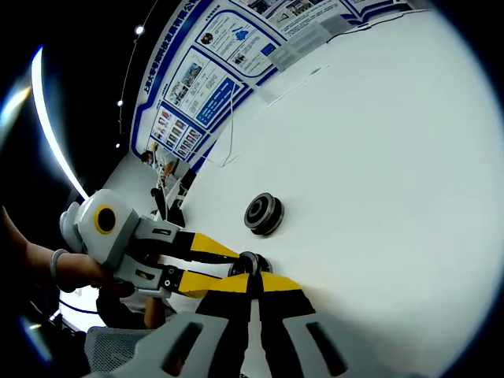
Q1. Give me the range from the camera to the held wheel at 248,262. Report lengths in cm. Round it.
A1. It's roughly 13 centimeters from the lens.

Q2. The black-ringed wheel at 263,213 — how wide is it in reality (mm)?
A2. Around 41 millimeters across.

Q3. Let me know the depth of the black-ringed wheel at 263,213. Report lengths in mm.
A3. 157 millimeters from the camera.

